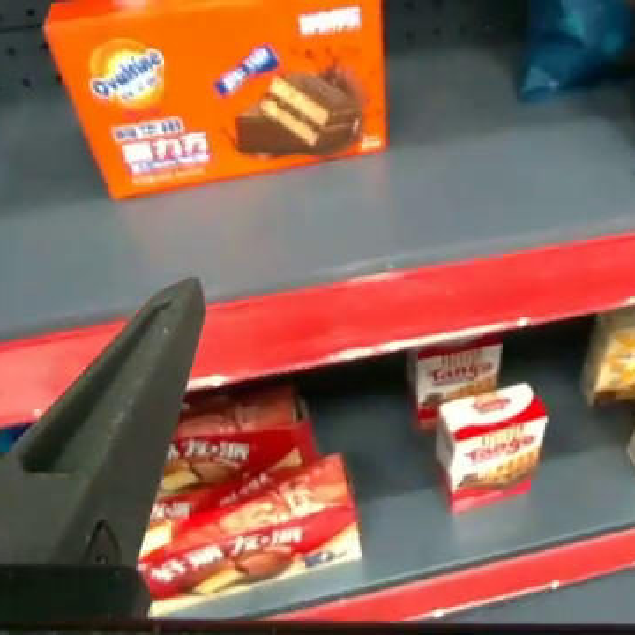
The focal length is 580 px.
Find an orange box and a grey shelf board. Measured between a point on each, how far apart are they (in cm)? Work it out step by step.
Orange box: at (226, 89), depth ≈ 33.3 cm
Grey shelf board: at (4, 256), depth ≈ 32.7 cm
Offset in the image plane ≈ 15.8 cm
Depth offset = 33.3 - 32.7 = 0.6 cm
Total distance = sqrt(offset in the image plane^2 + depth offset^2) = sqrt(15.8^2 + 0.6^2) = 15.8 cm
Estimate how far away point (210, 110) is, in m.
0.338
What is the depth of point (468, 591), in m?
0.623
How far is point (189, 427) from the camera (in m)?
0.593
